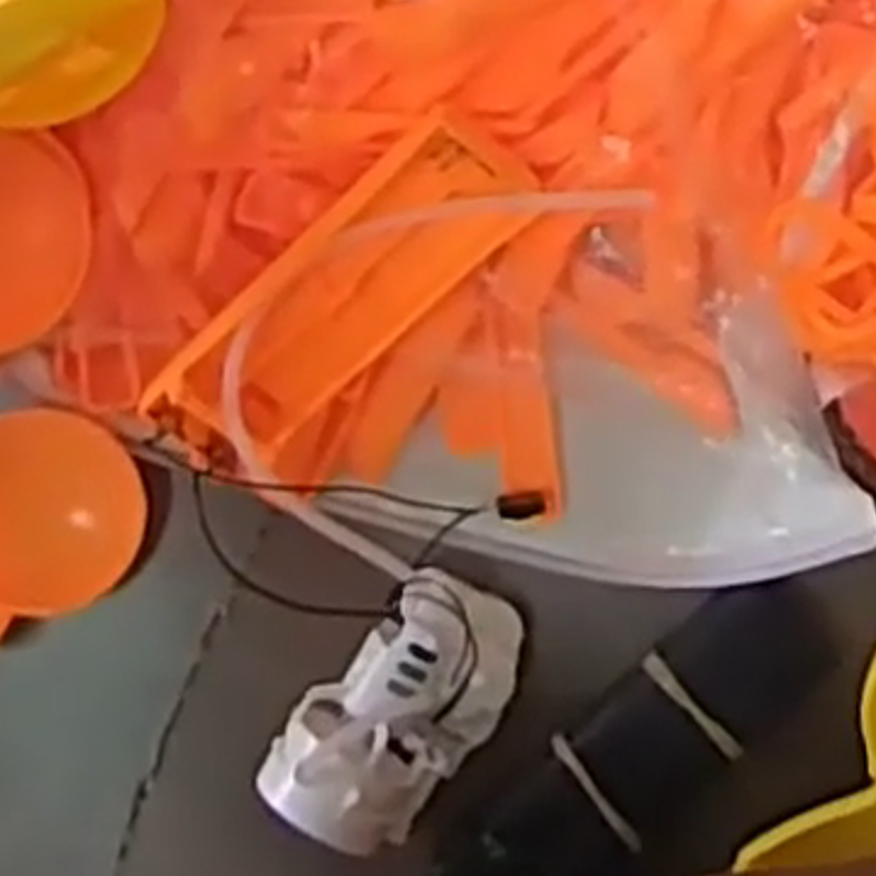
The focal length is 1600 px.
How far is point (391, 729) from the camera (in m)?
0.390
